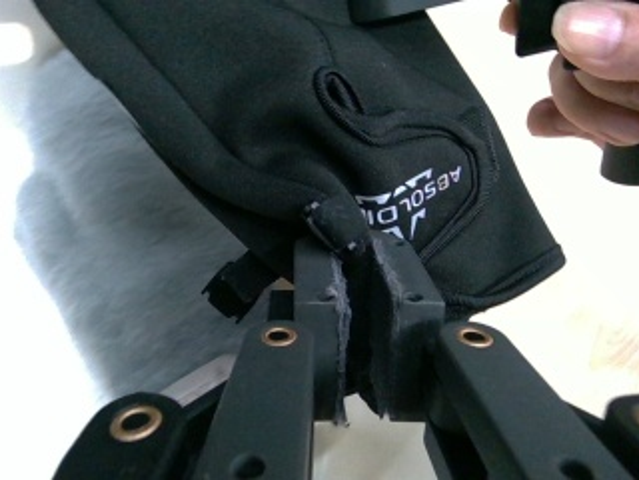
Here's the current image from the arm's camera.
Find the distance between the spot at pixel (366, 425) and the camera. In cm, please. About 24.9 centimeters
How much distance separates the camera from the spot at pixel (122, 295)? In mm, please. About 232 millimeters
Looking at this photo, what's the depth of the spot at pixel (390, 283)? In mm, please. About 83 millimeters
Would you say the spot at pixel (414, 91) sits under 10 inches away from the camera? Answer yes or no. Yes
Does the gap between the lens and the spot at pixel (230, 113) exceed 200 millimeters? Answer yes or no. No
